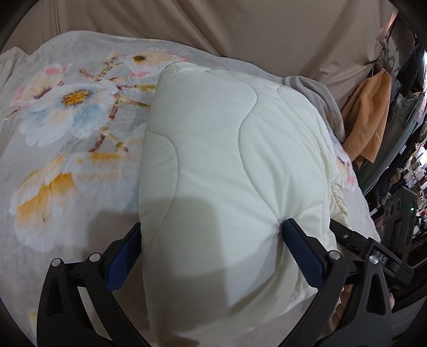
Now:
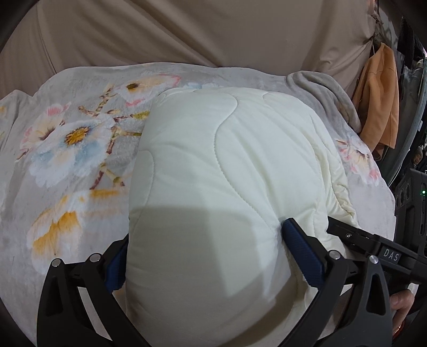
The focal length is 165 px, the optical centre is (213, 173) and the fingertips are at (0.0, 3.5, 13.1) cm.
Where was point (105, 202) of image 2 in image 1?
[107, 165]
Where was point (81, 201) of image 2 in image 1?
[79, 162]
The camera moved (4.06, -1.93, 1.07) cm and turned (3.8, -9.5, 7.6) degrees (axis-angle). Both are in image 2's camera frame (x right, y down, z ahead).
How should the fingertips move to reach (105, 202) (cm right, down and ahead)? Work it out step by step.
Match in image 1: (107, 165)
Lens distortion: too large to triangulate
Estimated depth ≈ 17.8 cm
Right of the camera ≈ -13.9 cm
Down from the camera ≈ 3.7 cm
Offset = (right, down, depth) - fingertips = (-13.9, 3.7, 17.8) - (0.0, 3.5, 13.1) = (-13.9, 0.2, 4.7) cm
Between the fingers? no
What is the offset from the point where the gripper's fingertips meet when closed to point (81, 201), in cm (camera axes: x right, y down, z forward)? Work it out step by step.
Match in image 1: (79, 162)
Lens distortion: too large to triangulate
Estimated depth ≈ 16.9 cm
Right of the camera ≈ -17.9 cm
Down from the camera ≈ 3.8 cm
Offset = (right, down, depth) - fingertips = (-17.9, 3.8, 16.9) - (0.0, 3.5, 13.1) = (-17.9, 0.3, 3.8) cm
Between the fingers? no
